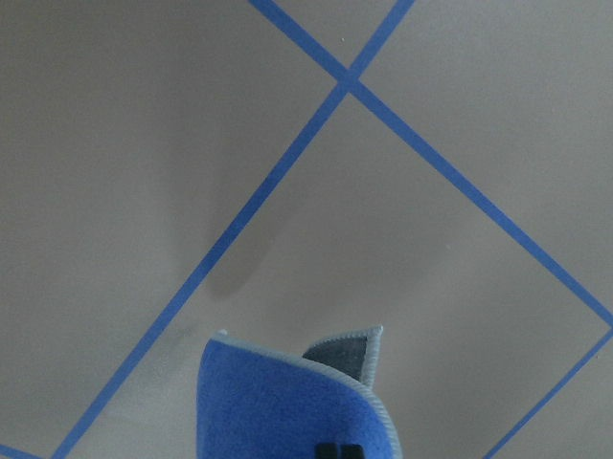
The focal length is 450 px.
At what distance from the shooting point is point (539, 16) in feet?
1.055

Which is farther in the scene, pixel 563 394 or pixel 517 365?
pixel 563 394

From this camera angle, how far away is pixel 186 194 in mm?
314

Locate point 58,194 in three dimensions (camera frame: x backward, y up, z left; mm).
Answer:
(-295, 25, 165)

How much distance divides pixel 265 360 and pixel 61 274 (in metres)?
0.211

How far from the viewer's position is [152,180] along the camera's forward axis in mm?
305

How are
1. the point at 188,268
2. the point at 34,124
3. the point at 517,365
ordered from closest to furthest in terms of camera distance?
1. the point at 34,124
2. the point at 188,268
3. the point at 517,365

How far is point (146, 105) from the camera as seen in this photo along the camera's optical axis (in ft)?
0.940

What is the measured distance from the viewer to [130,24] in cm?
26.8

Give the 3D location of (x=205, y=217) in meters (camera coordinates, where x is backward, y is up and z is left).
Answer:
(-0.323, 0.011, 0.074)

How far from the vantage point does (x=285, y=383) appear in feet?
0.550

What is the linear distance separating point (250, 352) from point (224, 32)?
202 millimetres

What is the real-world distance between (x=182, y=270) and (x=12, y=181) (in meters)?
0.124

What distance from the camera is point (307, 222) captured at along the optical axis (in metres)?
0.343

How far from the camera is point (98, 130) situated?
28.6cm

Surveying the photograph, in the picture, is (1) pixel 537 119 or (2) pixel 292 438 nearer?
(2) pixel 292 438

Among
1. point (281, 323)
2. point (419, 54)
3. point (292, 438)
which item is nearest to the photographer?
point (292, 438)

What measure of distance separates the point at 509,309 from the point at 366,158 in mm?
214

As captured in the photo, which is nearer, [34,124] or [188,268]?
[34,124]

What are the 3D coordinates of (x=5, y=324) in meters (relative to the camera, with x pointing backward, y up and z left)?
(-0.320, -0.067, 0.218)

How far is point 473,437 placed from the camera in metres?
0.479

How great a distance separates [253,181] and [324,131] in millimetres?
62

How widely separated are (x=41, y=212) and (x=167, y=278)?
0.310ft
